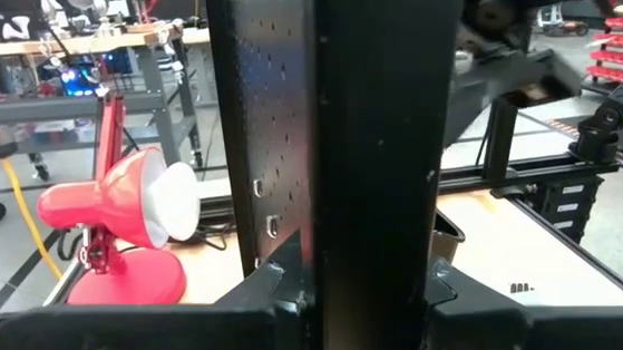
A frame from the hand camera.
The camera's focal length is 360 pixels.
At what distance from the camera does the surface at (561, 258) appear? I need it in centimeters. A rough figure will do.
47 centimeters
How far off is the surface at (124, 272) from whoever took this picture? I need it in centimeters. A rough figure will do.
48 centimeters
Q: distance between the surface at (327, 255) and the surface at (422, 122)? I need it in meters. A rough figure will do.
0.03 meters
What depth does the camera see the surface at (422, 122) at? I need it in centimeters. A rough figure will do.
6 centimeters
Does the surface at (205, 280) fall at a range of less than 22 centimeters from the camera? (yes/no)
No
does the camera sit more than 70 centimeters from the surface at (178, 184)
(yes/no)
No
